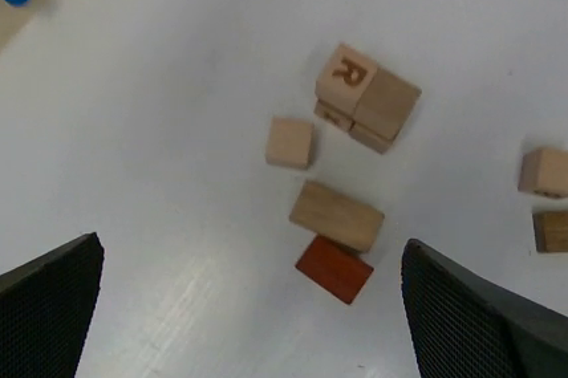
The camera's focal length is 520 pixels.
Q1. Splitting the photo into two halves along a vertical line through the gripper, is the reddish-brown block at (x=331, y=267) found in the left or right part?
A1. Right

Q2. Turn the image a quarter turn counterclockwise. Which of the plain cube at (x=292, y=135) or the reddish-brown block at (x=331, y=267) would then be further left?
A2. The plain cube

